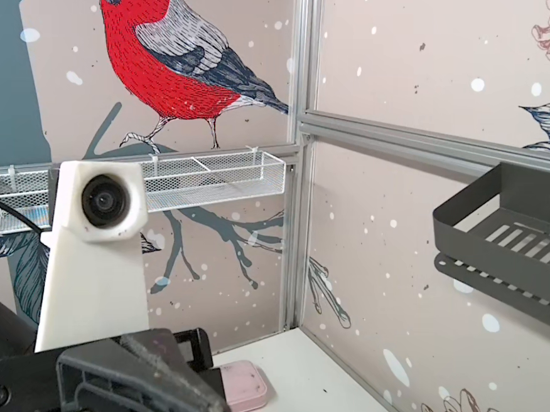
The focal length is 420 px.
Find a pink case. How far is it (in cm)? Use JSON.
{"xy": [247, 393], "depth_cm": 69.7}
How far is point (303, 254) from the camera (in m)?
0.907
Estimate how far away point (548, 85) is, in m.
0.471
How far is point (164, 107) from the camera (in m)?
0.712
